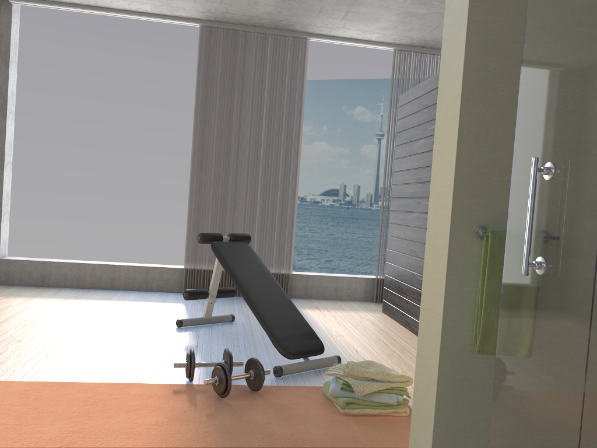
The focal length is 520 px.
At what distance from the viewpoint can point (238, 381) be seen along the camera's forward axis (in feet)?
9.41

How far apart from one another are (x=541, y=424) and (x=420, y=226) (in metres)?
3.10

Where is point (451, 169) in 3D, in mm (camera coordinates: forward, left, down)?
(1804, -534, -190)

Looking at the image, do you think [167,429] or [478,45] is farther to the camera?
[167,429]

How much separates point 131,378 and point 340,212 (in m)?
33.1

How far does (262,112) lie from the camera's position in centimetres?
534

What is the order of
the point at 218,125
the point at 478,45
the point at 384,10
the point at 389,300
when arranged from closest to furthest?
the point at 478,45
the point at 384,10
the point at 389,300
the point at 218,125

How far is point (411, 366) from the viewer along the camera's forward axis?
3387 mm

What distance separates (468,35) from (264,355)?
2.36 metres

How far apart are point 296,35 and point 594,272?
469cm

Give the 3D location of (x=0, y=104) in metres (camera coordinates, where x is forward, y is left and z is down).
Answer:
(5.01, 2.89, -1.16)

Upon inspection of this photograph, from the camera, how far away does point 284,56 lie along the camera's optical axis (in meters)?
5.36

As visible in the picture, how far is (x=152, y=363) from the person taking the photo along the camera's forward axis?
3069mm

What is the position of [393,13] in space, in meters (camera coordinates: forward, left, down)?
(4.61, -0.85, -1.88)

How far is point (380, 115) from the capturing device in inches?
1361

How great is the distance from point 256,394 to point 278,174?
3.05 m

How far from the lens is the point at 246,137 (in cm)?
533

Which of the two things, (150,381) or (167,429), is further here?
(150,381)

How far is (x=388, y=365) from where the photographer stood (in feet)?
11.1

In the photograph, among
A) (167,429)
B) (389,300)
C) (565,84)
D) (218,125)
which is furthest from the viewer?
(218,125)

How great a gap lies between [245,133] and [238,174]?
1.39ft

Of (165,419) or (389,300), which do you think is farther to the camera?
(389,300)

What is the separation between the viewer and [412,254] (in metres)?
4.45
